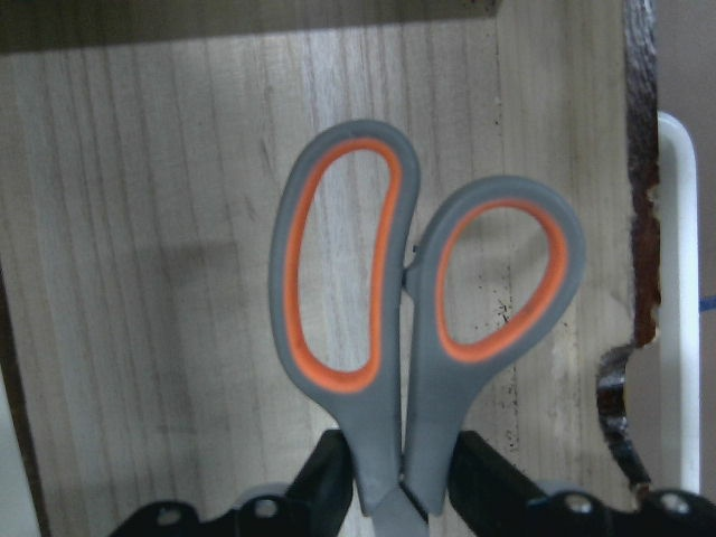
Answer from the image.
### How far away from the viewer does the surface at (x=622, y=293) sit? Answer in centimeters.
~14.7 cm

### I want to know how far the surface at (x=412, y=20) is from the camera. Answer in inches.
~7.7 in

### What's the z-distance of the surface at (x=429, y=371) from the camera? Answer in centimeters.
~12.9 cm

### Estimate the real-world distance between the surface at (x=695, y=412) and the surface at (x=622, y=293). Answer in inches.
~2.9 in

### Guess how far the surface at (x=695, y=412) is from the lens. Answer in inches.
~7.2 in

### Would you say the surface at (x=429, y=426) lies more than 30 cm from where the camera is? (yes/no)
No

